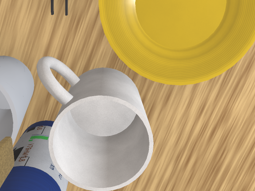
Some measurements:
In camera coordinates, the bottle near (33, 167) has a depth of 0.232 metres.
Point (233, 105) has a depth from the camera of 0.329 metres.
The estimated depth of the plate near (181, 29) from the camera is 0.300 metres.
Seen from the camera, of point (254, 190) and point (83, 39) the further one is point (254, 190).
The mug near (97, 127) has a depth from the camera of 0.323 metres.
The straight-line distance between the plate near (181, 29) and the mug near (97, 127) is 0.130 metres.
Point (230, 39) is at a depth of 0.298 metres.
